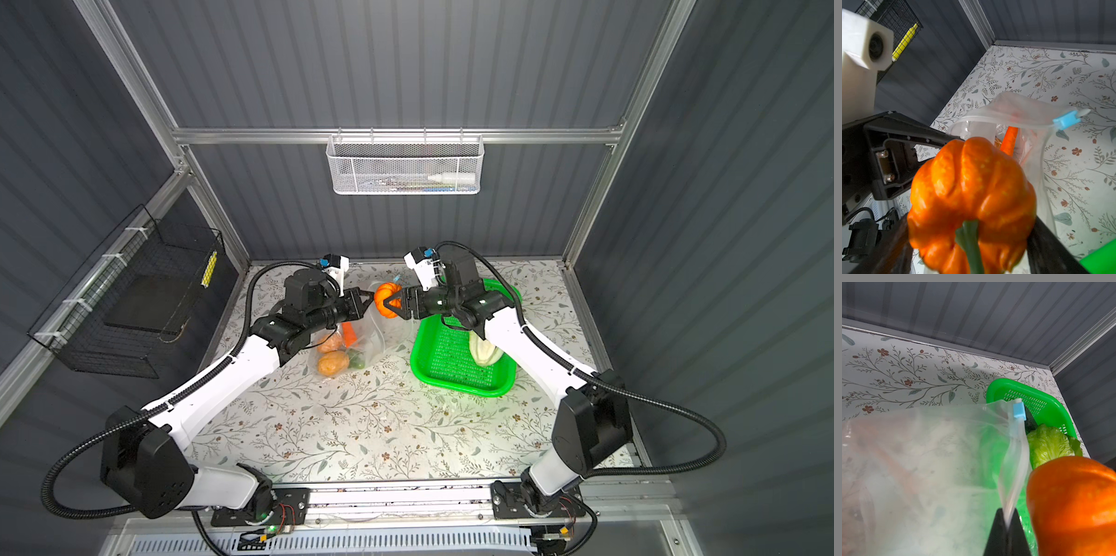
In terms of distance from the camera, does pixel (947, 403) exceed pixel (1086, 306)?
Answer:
No
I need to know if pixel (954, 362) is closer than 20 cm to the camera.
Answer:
No
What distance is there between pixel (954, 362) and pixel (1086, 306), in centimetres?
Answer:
Roughly 44.4 cm
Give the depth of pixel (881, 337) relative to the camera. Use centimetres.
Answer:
Roughly 41.4 cm
